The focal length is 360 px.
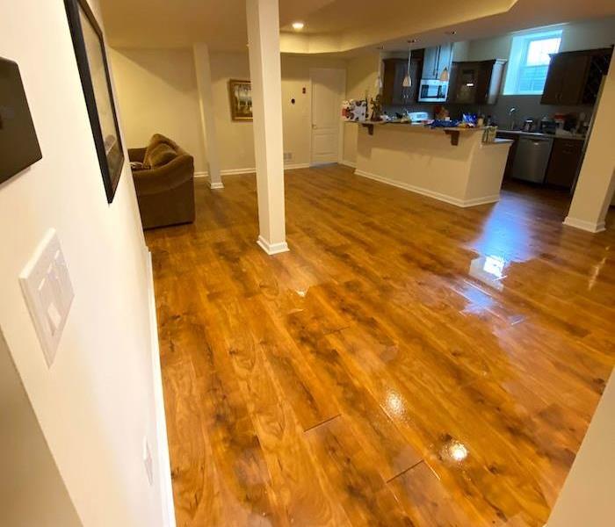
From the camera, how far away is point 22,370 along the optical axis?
0.35 meters

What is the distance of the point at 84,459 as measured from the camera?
0.51 metres

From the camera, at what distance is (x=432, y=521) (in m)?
1.31

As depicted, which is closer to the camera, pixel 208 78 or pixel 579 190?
pixel 579 190

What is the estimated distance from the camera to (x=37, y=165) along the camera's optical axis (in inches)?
20.3

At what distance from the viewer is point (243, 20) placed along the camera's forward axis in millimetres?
3939

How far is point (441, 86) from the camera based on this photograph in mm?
7395

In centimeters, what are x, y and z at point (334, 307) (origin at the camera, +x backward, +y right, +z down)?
(-263, 20, 33)

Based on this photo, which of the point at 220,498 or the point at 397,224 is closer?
the point at 220,498

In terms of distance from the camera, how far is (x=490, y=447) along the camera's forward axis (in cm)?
158

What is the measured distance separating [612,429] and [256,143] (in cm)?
317

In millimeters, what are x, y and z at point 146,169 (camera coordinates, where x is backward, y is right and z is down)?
(-4227, -1918, -1113)

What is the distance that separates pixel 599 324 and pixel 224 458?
2556 millimetres

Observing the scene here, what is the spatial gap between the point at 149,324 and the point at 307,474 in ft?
4.36

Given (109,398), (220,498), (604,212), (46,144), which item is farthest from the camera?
(604,212)

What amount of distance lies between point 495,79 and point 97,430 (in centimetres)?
849

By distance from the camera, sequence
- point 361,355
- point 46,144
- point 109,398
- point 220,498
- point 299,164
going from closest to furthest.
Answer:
point 46,144 → point 109,398 → point 220,498 → point 361,355 → point 299,164

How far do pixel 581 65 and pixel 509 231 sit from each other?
3.76 metres

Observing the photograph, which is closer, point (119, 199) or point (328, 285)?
point (119, 199)

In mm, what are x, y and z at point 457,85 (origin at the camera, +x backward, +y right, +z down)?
(-7457, 3145, -3735)

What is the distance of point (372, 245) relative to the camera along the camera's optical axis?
147 inches

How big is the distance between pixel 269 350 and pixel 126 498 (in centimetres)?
145

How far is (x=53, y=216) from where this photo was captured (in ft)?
1.83
